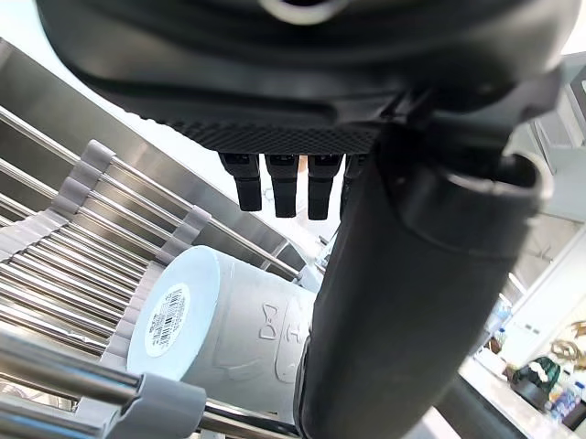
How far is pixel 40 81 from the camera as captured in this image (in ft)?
0.905

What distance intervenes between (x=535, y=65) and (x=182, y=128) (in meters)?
0.067

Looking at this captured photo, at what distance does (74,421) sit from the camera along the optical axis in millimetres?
71

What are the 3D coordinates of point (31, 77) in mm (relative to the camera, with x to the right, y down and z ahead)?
(-283, -160, 272)

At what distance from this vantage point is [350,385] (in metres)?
0.061

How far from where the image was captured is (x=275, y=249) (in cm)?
40.7

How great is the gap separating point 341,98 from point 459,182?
0.075 feet

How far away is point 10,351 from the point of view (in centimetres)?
6.4

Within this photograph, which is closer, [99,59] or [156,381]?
[99,59]

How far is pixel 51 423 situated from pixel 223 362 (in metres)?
0.057

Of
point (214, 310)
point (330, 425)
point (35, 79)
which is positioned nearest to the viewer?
point (330, 425)

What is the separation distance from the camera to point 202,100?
4.7 centimetres

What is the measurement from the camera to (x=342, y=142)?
70 mm

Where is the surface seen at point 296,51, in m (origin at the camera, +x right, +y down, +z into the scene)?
(-0.001, -0.026, 0.039)

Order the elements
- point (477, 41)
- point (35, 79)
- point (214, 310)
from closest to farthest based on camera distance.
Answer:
point (477, 41) < point (214, 310) < point (35, 79)

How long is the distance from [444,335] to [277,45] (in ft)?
0.185

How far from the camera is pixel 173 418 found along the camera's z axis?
0.074 m

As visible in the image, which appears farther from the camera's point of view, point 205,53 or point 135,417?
point 135,417

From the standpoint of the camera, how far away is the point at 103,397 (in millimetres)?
72

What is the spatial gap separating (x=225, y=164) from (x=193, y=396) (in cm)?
9.6

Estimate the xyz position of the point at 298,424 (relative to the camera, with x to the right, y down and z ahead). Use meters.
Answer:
(-0.002, 0.059, 0.083)

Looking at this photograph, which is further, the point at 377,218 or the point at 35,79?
the point at 35,79

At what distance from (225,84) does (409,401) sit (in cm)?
7.3
